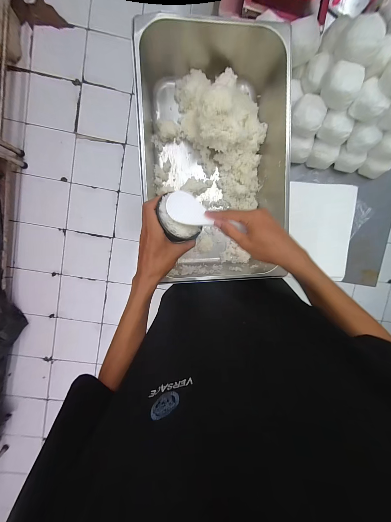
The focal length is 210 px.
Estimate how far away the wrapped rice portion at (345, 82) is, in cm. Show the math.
Opposite edges: (350, 61), (333, 110)
Actual size ≈ 11.4 cm
Size in the image = √((350 − 333)² + (110 − 61)²) = 52 px
Depth = focal length × actual size ÷ size in the image = 210 × 11.4 ÷ 52 = 46.0 cm
